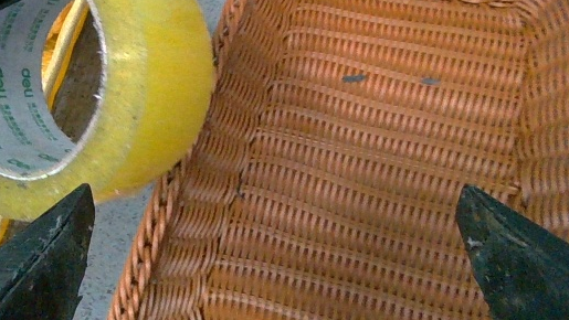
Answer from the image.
Prompt: What's the approach distance from the fingertips to the empty basket at pixel column 371, row 157? Tell me briefly.
Response: About 161 mm along the axis.

Prompt: Right or left: which way to slide the gripper toward the empty basket at pixel column 371, row 157? Tell me briefly.
Response: Right, that's it.

Prompt: How far left or right of the fingertips is the tape at pixel column 140, row 48? Tell me briefly.
Response: 36 mm to the left or so.

Prompt: Given the gripper's current pointing direction, how far ahead of the fingertips is the tape at pixel column 140, row 48? Tell me briefly.
Response: The tape at pixel column 140, row 48 is 54 mm ahead.

